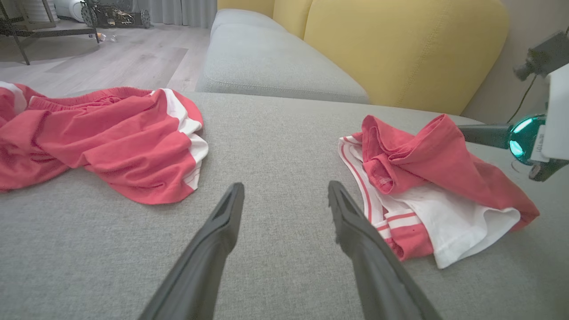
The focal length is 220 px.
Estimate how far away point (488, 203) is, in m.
0.223
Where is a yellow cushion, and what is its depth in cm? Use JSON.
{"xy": [415, 48], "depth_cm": 61.8}
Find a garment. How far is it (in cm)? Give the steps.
Position in the image: (439, 211)
Endpoints: (369, 116), (482, 249)
Size in pixels = sqrt((482 - 369)^2 + (249 - 116)^2) = 175 px
Physical size ≈ 18.8 cm
Depth = focal length * physical size / size in pixels = 220 * 18.8 / 175 = 23.6 cm
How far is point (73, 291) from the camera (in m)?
0.142
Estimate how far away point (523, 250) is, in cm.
24.0
